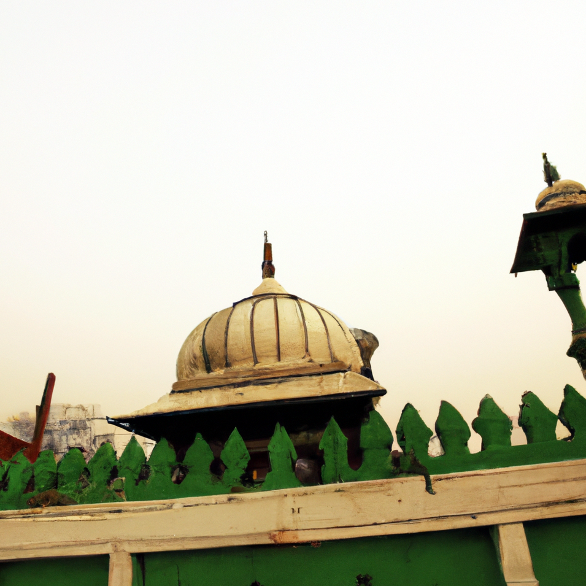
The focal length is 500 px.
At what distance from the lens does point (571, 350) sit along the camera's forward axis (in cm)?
344

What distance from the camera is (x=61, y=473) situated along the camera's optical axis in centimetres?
328

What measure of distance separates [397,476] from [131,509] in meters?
1.61

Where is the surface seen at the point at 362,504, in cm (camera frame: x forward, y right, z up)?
(286, 39, -119)

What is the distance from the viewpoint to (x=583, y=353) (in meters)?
3.33

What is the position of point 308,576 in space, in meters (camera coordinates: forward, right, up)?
(2.89, 0.09, -1.62)

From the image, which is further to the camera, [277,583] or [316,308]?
[316,308]

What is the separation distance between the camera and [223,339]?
529cm

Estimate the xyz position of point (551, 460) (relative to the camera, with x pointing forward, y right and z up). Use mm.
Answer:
(2815, 1441, -934)

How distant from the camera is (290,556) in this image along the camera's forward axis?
293cm

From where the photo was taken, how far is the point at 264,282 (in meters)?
6.31

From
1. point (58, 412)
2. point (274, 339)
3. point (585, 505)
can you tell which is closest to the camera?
point (585, 505)

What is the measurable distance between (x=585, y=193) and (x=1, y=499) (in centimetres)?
457

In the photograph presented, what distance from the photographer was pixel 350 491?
2.88m

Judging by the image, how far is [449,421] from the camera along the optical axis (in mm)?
2953

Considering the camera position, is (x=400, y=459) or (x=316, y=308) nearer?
(x=400, y=459)

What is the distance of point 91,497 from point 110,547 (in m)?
0.34

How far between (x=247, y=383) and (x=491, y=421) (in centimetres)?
231

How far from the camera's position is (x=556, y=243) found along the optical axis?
3.72 m

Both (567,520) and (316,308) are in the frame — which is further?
(316,308)

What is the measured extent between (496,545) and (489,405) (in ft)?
2.45

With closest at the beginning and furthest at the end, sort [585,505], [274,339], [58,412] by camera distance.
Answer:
1. [585,505]
2. [274,339]
3. [58,412]

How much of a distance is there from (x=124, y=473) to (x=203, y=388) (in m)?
1.56
